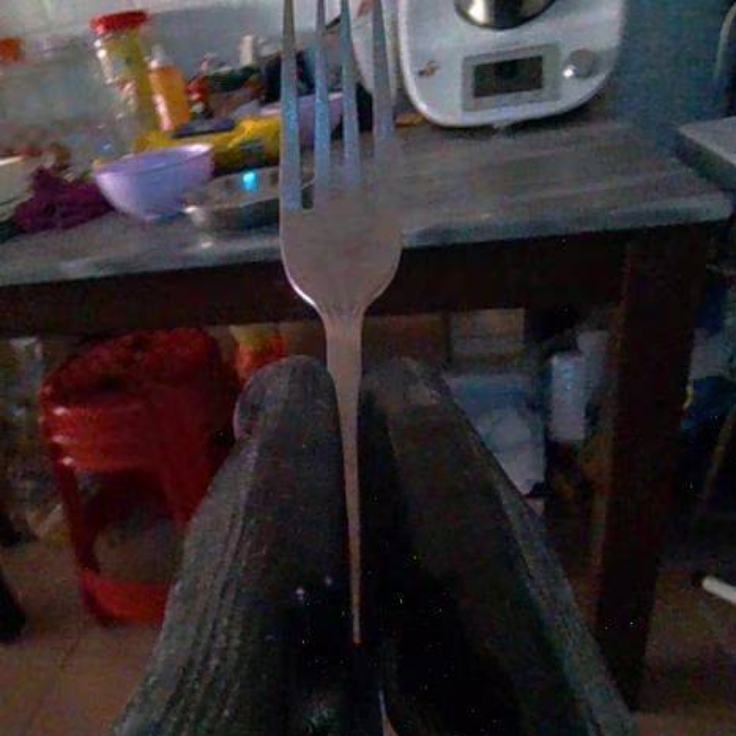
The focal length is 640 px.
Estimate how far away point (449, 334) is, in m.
1.10
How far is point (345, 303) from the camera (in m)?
0.11
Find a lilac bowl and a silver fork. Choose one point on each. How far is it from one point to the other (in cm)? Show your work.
Lilac bowl: pixel (147, 185), depth ≈ 69.3 cm
Silver fork: pixel (339, 243), depth ≈ 11.7 cm
Gap in the image plane ≈ 25.1 cm
Depth gap = 69.3 - 11.7 = 57.6 cm
Total distance = sqrt(gap in the image plane^2 + depth gap^2) = sqrt(25.1^2 + 57.6^2) = 62.8 cm
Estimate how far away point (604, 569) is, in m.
0.72
